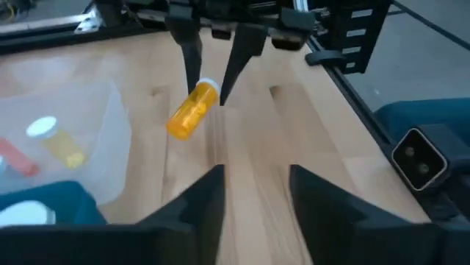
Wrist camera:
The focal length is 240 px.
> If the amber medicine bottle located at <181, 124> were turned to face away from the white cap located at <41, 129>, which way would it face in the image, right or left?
right
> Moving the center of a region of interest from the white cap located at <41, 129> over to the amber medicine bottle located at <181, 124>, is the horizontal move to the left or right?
right
